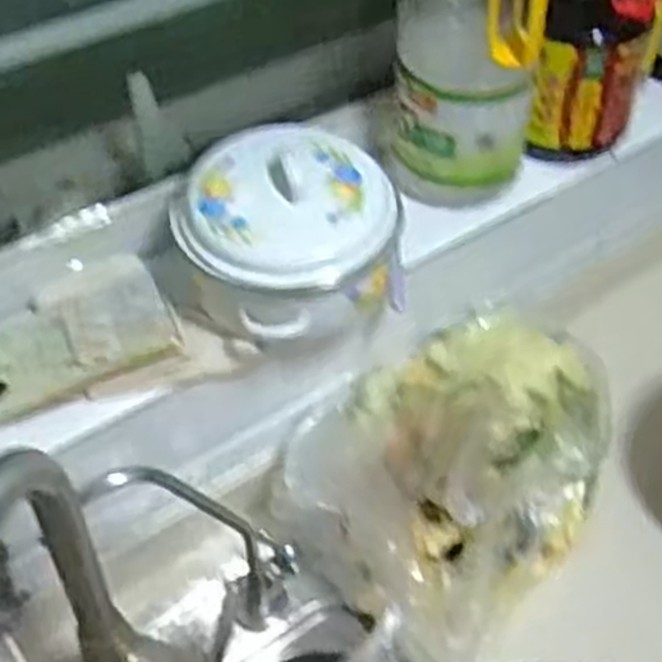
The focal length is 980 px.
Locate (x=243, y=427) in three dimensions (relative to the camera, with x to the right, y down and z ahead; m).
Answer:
(-0.079, 0.088, 0.902)

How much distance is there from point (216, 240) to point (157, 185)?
97mm

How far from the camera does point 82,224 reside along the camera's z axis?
738mm

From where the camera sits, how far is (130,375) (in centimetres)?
68.0

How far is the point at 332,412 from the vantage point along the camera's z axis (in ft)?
2.56

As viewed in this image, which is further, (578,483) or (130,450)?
(130,450)

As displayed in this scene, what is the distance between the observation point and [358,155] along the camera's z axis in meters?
0.72

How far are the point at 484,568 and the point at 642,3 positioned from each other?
47.0 cm

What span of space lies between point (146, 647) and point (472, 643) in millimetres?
230

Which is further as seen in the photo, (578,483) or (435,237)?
(435,237)

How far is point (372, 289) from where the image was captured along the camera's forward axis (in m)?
0.71

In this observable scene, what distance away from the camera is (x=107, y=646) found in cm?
63.5

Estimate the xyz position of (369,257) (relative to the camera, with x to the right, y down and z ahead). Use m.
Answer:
(0.029, -0.053, 0.711)

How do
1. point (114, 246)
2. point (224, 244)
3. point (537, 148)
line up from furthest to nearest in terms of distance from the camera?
point (537, 148) → point (114, 246) → point (224, 244)

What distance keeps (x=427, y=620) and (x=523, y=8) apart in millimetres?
461

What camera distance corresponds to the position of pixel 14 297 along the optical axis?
73.1cm

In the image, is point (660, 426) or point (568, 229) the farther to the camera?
point (568, 229)

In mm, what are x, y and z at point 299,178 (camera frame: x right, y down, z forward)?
(-21, -106, 685)

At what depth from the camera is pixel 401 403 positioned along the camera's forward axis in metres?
0.81

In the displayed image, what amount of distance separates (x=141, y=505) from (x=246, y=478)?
0.277ft

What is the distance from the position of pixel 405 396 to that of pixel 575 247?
280 millimetres

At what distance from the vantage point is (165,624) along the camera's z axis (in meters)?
0.77

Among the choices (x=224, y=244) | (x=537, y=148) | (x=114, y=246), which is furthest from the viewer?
(x=537, y=148)
